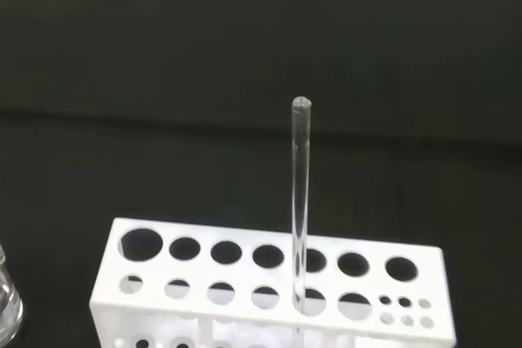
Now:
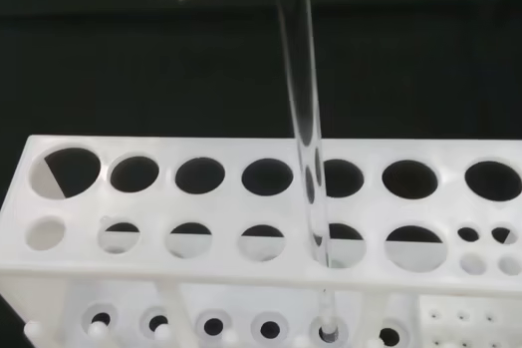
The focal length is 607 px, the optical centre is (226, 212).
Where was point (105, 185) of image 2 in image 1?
[166, 255]
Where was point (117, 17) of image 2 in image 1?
[147, 124]
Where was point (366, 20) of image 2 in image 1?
[328, 144]
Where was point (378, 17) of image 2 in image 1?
[336, 142]
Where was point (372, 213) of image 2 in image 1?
[330, 284]
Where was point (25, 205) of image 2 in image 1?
[116, 264]
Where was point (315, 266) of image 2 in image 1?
[297, 314]
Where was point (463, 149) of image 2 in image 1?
[385, 248]
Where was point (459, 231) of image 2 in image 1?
[380, 298]
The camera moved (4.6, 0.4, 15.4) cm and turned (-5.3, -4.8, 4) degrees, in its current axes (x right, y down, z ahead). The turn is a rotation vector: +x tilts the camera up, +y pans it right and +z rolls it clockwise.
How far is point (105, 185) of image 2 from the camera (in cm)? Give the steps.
Match in image 1: (166, 255)
Lens distortion: small
Without the rotation = (166, 255) rotated by (5.3, 4.8, -4) degrees = (218, 201)
Parallax in x = 218 - 105 = 113 px
Pixels from centre = 218 - 226 = -8 px
Depth = (focal length · move right - pixels from centre · move ahead) / parallax = (607 · 4.6 - (-8) · 15.4) / 113 = (2792.2 - (-123.2)) / 113 = 2915.4 / 113 = 25.8 cm
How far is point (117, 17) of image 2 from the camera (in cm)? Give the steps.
Match in image 1: (147, 124)
Lens distortion: small
Without the rotation = (147, 124) rotated by (5.3, 4.8, -4) degrees = (189, 71)
Parallax in x = 189 - 117 = 72 px
Pixels from centre = 189 - 226 = -37 px
Depth = (focal length · move right - pixels from centre · move ahead) / parallax = (607 · 4.6 - (-37) · 15.4) / 72 = (2792.2 - (-569.8)) / 72 = 3362 / 72 = 46.7 cm
